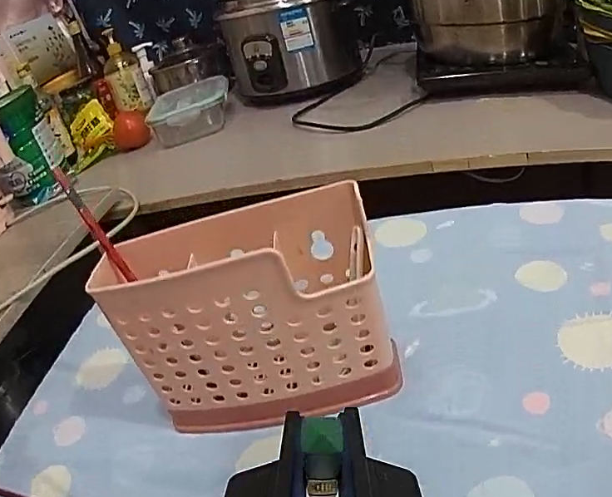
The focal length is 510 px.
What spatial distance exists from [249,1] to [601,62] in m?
0.587

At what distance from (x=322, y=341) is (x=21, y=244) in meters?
0.536

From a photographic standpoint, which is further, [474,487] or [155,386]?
[155,386]

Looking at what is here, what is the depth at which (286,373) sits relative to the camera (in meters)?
0.352

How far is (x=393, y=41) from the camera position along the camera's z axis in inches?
44.82

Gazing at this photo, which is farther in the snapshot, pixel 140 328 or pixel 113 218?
pixel 113 218

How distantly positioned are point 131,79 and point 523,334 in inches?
38.76

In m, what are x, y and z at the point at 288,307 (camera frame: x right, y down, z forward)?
(-0.011, 0.036, 0.318)

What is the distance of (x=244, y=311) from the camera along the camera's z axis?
0.318m

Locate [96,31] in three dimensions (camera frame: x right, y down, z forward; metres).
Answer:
(-0.550, -0.582, 1.193)

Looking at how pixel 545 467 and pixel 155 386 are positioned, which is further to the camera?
pixel 155 386

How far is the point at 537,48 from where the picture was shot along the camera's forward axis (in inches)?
28.03

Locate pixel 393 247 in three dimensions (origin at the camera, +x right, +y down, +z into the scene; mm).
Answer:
(89, -2, 522)

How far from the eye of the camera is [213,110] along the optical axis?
2.855 ft

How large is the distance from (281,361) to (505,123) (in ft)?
1.596

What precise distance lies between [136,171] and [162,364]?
1.877ft

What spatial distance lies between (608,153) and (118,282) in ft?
1.806

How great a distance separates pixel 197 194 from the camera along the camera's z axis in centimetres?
69.0

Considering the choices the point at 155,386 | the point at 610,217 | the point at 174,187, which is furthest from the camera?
the point at 174,187

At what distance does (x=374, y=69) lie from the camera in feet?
3.296

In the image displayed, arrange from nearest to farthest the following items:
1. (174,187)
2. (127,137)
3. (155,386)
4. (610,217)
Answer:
(155,386)
(610,217)
(174,187)
(127,137)

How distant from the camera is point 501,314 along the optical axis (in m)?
0.400

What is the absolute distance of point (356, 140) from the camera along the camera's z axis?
703mm
